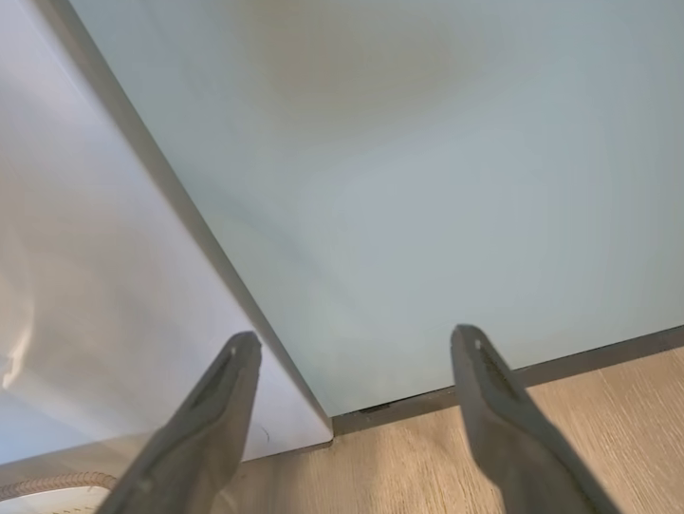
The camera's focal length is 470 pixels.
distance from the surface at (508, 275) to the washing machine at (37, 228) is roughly 30.7 cm
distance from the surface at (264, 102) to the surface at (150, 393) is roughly 27.5 cm
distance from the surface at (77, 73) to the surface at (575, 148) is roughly 26.4 cm
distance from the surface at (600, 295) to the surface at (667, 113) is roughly 16.0 cm
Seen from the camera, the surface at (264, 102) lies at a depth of 23.2 cm.
